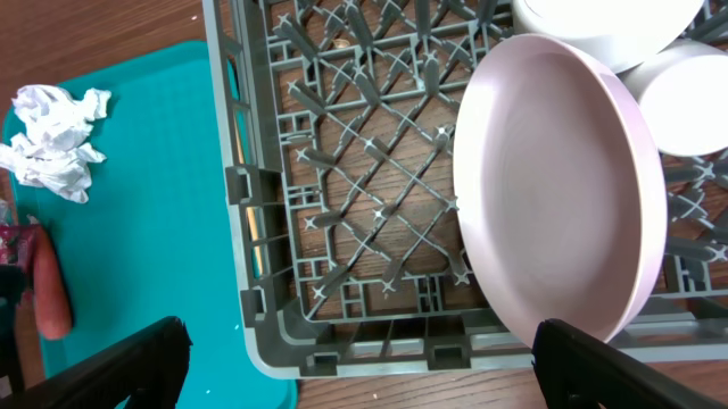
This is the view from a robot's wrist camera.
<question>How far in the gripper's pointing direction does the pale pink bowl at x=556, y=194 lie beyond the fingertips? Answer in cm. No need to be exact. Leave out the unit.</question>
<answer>13</answer>
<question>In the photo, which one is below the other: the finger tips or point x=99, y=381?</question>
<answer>point x=99, y=381</answer>
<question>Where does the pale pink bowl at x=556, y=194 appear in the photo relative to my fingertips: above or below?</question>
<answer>above</answer>
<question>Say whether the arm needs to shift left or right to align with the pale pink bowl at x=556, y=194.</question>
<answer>right</answer>
